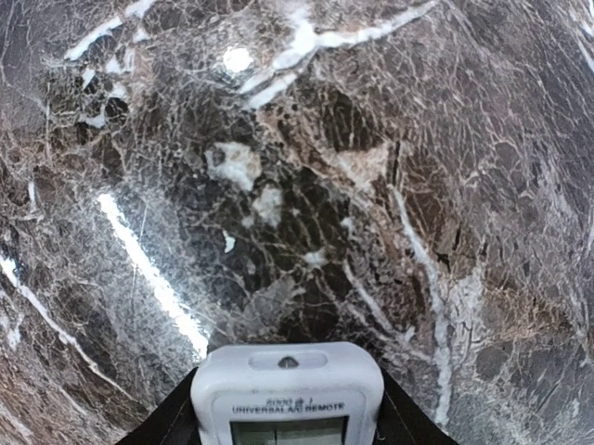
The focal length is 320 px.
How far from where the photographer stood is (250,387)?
0.068 meters

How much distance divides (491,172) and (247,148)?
74 millimetres

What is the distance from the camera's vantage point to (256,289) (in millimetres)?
92

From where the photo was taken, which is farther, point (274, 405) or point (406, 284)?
point (406, 284)

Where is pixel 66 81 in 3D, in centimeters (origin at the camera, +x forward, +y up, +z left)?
(8.7, 5.1, 7.9)

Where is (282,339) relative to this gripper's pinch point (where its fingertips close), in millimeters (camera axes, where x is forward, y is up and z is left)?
(1, 16, 2)

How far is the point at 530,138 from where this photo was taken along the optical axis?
81 mm

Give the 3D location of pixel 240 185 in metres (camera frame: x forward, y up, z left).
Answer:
(0.089, 0.011, 0.013)

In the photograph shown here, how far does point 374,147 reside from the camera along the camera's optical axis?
0.085m

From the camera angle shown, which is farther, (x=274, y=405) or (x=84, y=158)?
(x=84, y=158)

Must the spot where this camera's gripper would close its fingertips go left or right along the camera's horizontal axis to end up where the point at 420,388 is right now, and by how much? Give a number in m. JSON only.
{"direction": "right", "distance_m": 0.046}

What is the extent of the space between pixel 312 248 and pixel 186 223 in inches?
1.49

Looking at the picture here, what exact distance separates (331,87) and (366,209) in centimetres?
3.6

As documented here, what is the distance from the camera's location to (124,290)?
9.5cm

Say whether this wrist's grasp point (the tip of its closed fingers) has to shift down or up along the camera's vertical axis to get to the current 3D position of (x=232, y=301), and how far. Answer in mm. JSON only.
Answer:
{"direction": "up", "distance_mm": 28}

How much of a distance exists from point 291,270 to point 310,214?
0.017m

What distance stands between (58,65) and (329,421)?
146 millimetres

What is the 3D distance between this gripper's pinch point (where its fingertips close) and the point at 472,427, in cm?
8.2

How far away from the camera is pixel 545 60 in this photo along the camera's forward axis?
7.6 cm

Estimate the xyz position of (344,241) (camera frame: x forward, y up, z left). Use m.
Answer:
(0.089, -0.005, -0.016)

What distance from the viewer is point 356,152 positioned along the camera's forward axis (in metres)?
0.086

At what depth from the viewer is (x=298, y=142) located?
8.6 centimetres

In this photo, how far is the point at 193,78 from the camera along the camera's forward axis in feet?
0.279

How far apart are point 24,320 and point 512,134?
201 mm
